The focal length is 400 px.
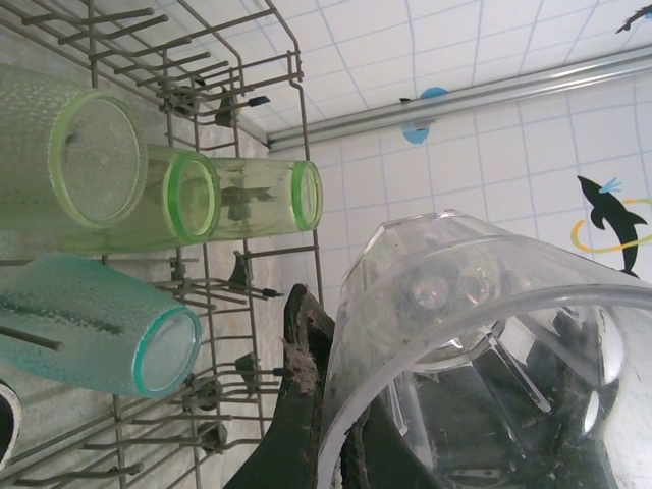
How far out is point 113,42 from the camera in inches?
14.46

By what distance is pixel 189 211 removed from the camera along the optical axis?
0.268m

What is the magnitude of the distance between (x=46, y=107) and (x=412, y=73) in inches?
22.61

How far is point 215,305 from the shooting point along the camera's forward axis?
1.651 feet

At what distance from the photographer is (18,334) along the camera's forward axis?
191 millimetres

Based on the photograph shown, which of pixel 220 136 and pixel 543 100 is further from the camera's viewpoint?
pixel 543 100

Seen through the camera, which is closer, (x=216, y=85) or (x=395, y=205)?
(x=216, y=85)

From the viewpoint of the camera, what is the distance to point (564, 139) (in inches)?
25.92

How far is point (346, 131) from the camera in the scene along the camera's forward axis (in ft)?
2.448

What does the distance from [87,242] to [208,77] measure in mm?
275

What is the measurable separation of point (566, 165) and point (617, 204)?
9.8 centimetres

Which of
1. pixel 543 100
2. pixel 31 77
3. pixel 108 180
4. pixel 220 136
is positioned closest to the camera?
pixel 31 77

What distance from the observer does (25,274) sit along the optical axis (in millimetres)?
235

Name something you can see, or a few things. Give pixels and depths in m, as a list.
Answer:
- teal cup (123, 326): 0.213 m

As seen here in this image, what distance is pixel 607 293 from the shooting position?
0.233 feet

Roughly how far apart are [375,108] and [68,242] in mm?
582

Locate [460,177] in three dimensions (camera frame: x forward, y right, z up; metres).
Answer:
(0.707, 0.242, 0.122)

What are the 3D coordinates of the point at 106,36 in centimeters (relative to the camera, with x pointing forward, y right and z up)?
(34.0, -18.8, 18.1)
